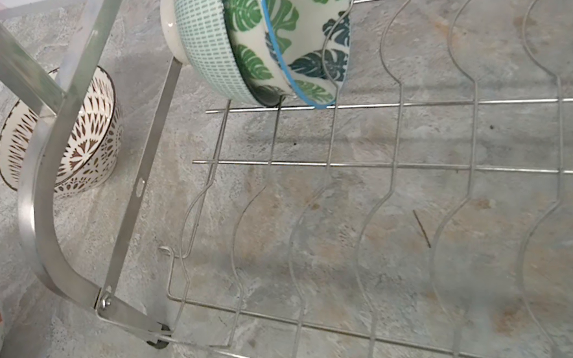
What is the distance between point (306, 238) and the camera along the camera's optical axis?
296mm

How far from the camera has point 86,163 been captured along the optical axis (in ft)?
0.944

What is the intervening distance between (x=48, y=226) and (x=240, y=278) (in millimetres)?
143

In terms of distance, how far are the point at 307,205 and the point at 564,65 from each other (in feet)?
0.552

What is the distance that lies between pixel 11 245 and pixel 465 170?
14.03 inches

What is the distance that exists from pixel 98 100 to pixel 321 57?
0.193 metres

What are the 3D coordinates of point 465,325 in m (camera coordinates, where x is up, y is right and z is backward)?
(-0.075, 0.091, -0.258)

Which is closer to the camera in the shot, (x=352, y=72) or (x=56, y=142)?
(x=56, y=142)

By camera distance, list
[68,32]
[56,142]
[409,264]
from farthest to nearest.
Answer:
1. [68,32]
2. [409,264]
3. [56,142]

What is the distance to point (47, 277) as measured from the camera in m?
0.181

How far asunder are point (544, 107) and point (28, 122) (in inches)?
14.64

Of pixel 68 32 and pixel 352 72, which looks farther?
pixel 68 32

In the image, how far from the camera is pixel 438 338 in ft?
0.845

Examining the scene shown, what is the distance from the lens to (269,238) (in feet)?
0.987

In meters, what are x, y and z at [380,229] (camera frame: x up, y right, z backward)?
(-0.031, 0.054, -0.291)

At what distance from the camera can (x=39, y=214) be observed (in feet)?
0.571

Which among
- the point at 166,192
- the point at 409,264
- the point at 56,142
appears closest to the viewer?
the point at 56,142

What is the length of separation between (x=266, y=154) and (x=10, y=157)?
0.692 ft

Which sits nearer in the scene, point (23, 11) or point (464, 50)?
point (464, 50)

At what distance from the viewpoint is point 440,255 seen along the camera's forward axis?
0.909 feet

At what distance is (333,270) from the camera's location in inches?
11.17

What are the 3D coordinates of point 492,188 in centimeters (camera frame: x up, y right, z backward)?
(-0.7, 11.3, -29.0)

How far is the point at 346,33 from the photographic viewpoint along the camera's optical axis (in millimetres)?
303
